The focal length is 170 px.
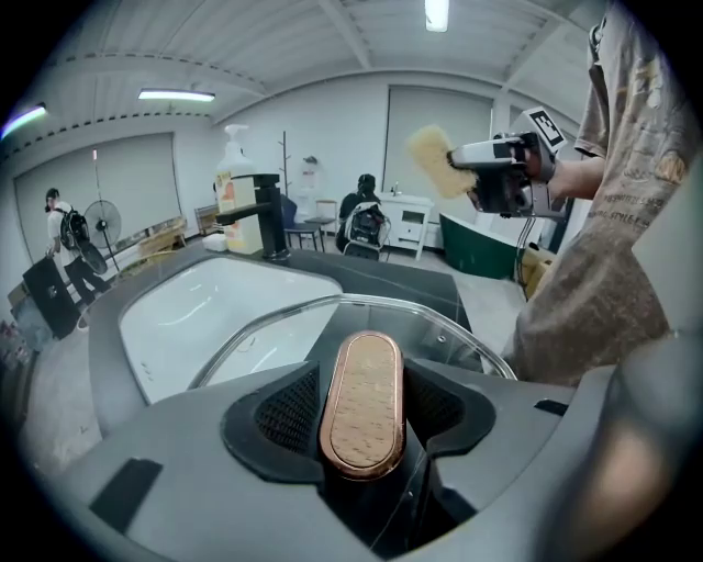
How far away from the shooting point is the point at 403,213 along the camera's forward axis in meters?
2.222

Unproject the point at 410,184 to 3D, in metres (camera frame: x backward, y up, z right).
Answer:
(-2.449, 1.547, 0.873)

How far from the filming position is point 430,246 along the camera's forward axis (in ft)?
8.945

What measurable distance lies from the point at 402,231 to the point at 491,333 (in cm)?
173.3

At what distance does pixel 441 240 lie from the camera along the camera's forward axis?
2647 millimetres

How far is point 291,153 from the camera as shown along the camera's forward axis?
249.4cm

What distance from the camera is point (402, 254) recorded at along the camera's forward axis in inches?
101.64

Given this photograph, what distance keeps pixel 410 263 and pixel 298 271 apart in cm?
220.4

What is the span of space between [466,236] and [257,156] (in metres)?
4.026

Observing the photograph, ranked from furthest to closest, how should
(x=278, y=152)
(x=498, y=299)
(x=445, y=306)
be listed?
(x=278, y=152), (x=498, y=299), (x=445, y=306)

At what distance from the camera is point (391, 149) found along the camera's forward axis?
7.349ft

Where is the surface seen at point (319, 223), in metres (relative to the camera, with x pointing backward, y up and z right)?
(-2.293, 0.804, -0.542)

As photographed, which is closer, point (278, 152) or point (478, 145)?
point (478, 145)

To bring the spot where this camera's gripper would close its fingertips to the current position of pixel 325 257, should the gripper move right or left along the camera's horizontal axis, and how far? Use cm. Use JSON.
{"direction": "left", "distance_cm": 7.9}

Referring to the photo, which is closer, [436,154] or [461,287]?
[436,154]

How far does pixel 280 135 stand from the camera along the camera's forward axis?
2.351m

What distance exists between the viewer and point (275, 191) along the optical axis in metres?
0.306

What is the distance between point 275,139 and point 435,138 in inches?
146.00

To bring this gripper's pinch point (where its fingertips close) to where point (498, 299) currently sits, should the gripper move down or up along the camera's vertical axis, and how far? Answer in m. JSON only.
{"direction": "down", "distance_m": 0.212}

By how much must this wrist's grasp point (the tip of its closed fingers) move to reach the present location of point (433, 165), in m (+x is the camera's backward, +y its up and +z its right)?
(-0.064, 0.197, 0.088)

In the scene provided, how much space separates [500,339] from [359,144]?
3263mm

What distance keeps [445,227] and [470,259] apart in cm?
61.1

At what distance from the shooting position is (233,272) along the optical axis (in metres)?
0.331

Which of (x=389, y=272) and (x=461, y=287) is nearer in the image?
(x=389, y=272)

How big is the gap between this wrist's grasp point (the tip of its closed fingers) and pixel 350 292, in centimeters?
16.5

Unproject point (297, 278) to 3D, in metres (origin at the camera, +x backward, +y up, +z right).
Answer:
(-0.306, 0.002, -0.114)

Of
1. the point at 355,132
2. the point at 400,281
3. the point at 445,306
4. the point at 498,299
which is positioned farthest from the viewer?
the point at 355,132
